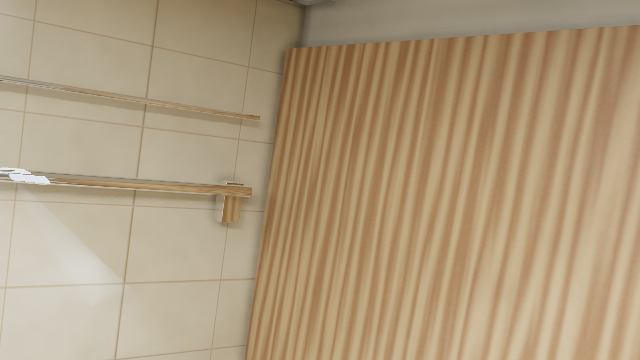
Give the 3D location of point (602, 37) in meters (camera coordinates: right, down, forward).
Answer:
(0.504, -0.254, 1.071)

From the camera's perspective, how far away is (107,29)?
155.5 cm

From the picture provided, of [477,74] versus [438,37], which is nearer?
[477,74]

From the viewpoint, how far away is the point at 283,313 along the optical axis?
1.787 meters

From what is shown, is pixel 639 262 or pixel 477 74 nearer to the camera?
pixel 639 262

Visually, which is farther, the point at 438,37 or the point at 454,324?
the point at 438,37

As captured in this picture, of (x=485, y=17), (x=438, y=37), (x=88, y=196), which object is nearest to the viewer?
(x=485, y=17)

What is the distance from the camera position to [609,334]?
1024 millimetres

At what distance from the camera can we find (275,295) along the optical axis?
182.7 centimetres

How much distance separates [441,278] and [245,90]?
0.856 metres

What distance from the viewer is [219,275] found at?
6.086 ft

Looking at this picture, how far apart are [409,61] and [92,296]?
104.3 centimetres

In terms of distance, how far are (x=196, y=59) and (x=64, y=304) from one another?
757 mm

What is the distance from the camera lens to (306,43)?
1895 millimetres

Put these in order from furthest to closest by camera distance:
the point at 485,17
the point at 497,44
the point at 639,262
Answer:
1. the point at 485,17
2. the point at 497,44
3. the point at 639,262

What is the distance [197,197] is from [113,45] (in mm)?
486

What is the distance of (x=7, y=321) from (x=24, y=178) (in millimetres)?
384

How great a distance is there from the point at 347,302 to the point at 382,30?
2.399ft

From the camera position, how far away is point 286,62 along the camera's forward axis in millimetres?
1869

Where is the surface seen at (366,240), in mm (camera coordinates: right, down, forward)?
(118, 153, 1522)

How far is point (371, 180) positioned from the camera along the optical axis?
4.997 ft

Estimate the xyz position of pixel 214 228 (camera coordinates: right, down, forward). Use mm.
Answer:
(-320, 147, 1822)

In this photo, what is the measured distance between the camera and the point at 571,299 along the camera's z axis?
1.082m
